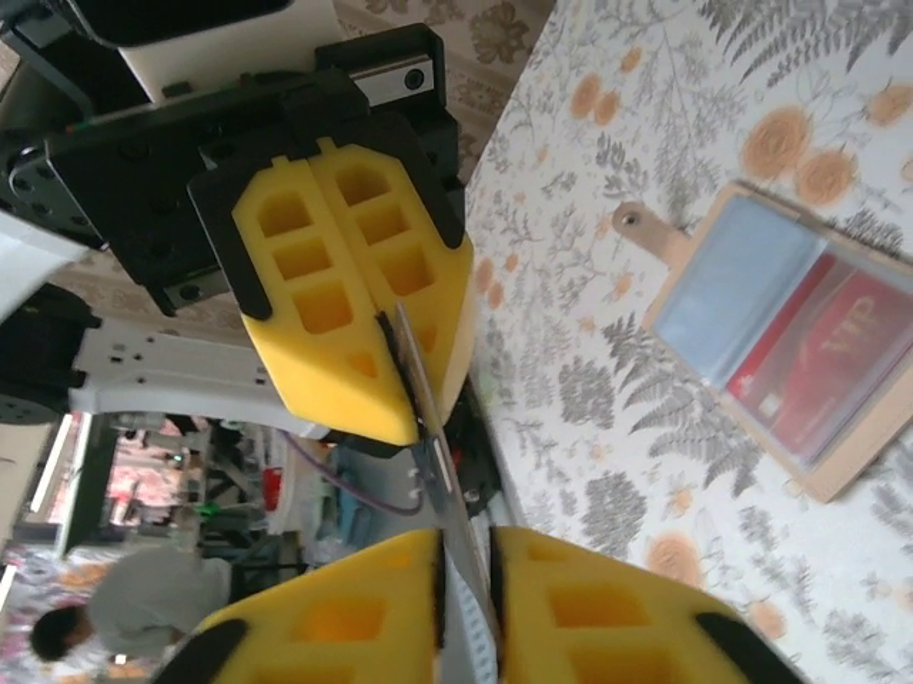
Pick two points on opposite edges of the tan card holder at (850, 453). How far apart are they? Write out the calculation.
Physical size ≈ 10.2 cm
Opposite edges: (700, 378), (842, 236)
Apparent size = √((842 - 700)² + (378 - 236)²) = 201 px
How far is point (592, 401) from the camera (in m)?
0.411
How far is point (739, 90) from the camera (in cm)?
34.0
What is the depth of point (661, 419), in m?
0.351
